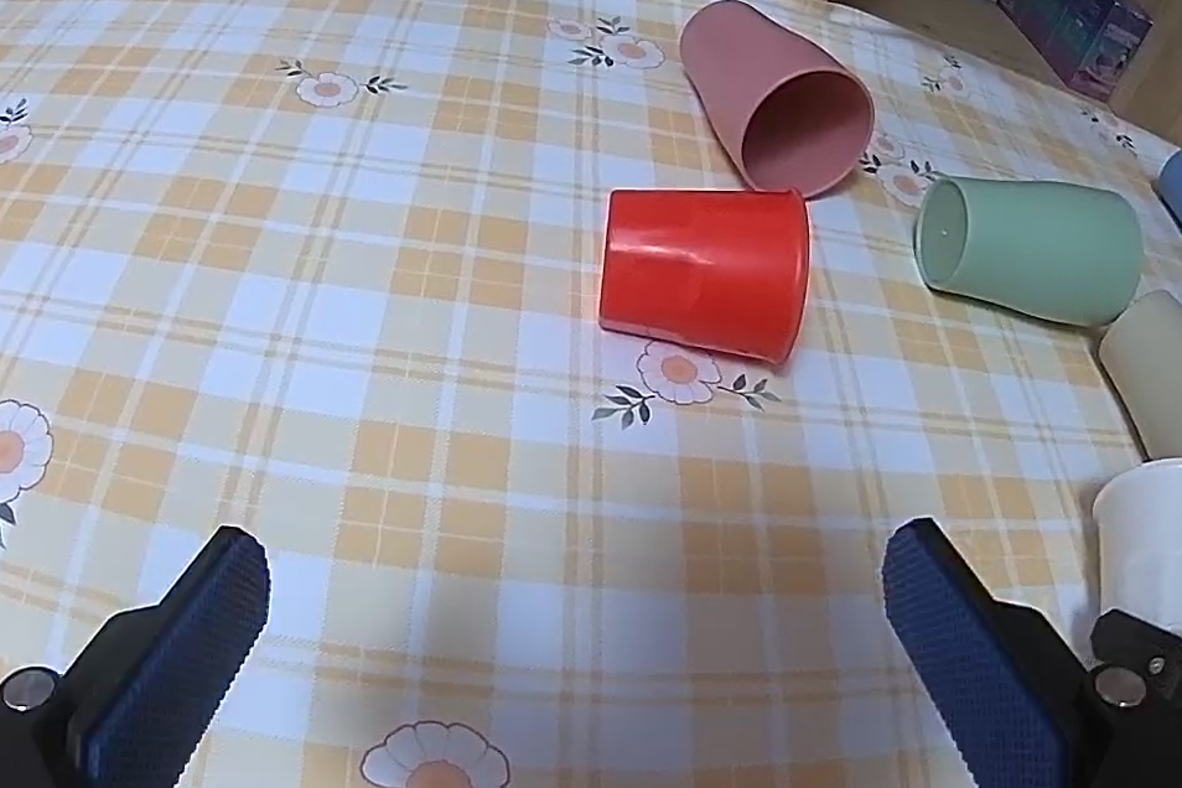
If I tell a helper to swap the pink cup located at (758, 70) with the white cup located at (1165, 517), in which direction would they carry the pink cup located at (758, 70) across the image, right or left?
=> right
Suppose wrapping paper unrolled sideways across the frame reached the white cup located at (1165, 517) first and the red cup located at (710, 271) second. Which edge, right or left, did it start at?
=> right
If a vertical line is drawn on the image halfway between the green cup located at (1047, 249) and the red cup located at (710, 271), is the green cup located at (1047, 249) to its left or right?
=> right
If the pink cup located at (758, 70) were shoved sideways into the green cup located at (1047, 249), which side of the pink cup located at (758, 70) would take the hit, right or left, as the camera sees it?
=> right
Counting pixel rows from the top of the image, which of the white cup located at (1165, 517) or the pink cup located at (758, 70) has the higher row index?
=> the white cup
